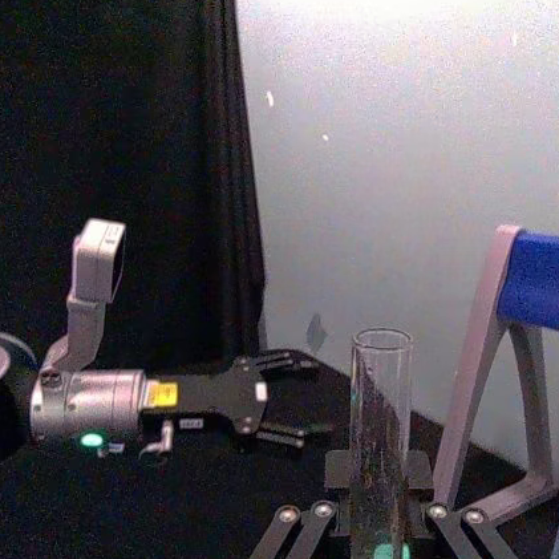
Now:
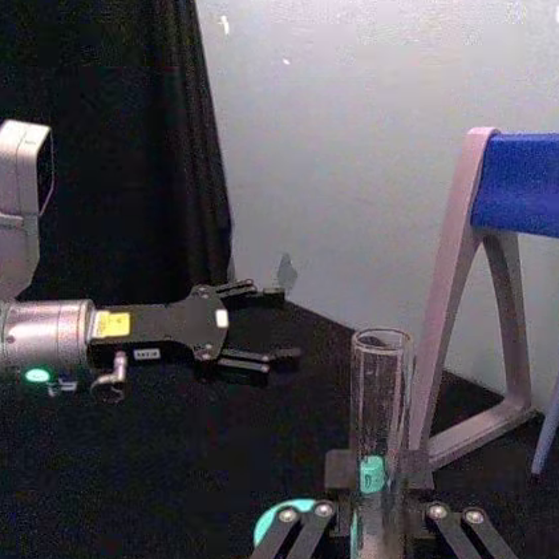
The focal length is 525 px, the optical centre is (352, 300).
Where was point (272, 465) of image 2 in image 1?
hidden
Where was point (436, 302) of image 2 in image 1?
[462, 385]
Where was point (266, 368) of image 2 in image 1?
[300, 443]
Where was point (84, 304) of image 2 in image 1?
[137, 375]
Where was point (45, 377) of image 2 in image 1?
[98, 442]
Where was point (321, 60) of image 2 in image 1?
[360, 141]
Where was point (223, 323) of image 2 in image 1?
[262, 396]
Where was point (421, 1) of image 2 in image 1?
[455, 99]
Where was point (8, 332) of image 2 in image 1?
[70, 400]
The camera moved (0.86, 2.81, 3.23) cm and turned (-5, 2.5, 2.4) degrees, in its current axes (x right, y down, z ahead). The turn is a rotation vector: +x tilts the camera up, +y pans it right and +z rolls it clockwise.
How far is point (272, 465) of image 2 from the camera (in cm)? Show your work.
Match in image 1: hidden, so can't triangulate
Depth by eye ≈ 44.8 cm
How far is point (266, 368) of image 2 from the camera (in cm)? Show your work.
Match in image 1: (300, 443)
Lens distortion: small
Corrected for the turn = (300, 443) rotated by (5, -2.5, -2.4) degrees = (283, 398)
Shift in y = 398 - 368 = 30 px
Pixels from centre = 398 - 300 = 98 px
Depth = (focal length × move down - pixels from centre × move ahead) / shift = (525 × 2.81 - 98 × 3.23) / 30 = (1475.25 - 316.54) / 30 = 1158.71 / 30 = 38.6 cm
